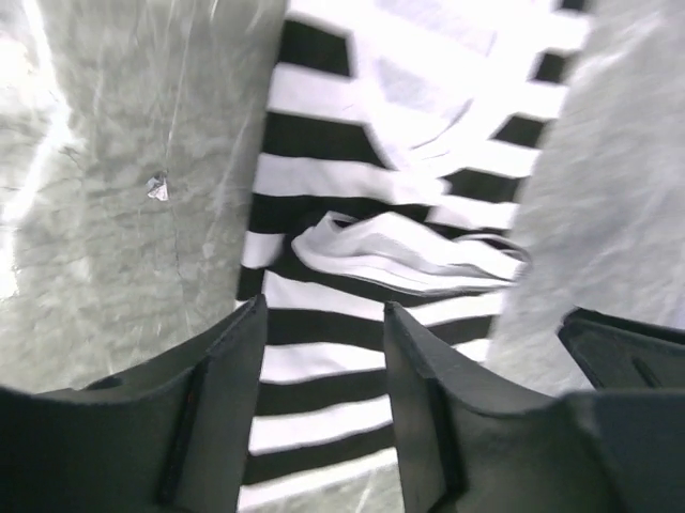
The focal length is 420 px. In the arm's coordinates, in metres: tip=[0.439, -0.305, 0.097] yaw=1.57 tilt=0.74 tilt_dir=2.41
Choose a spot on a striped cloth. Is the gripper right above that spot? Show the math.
Striped cloth: pixel (410, 112)
Where the gripper would land: (250, 248)
Offset right in the image ≈ 0.095 m
Offset up in the image ≈ 0.064 m
Image right, in the arm's axes = (cos(yaw), sin(yaw)) = (cos(1.57), sin(1.57)) = (0.001, 1.000)
Image up, in the arm's axes = (-sin(yaw), cos(yaw)) = (-1.000, 0.001)
Move = offset right · image right + offset up · image up = 0.095 · (0.001, 1.000) + 0.064 · (-1.000, 0.001) = (-0.064, 0.095) m
Goal = tip + move = (0.439, -0.305) + (-0.064, 0.095) = (0.375, -0.210) m
Distance to move = √((-0.064)² + 0.095²) = 0.115 m
Lined up (within 0.02 m)? 0.115 ≥ 0.02, so no
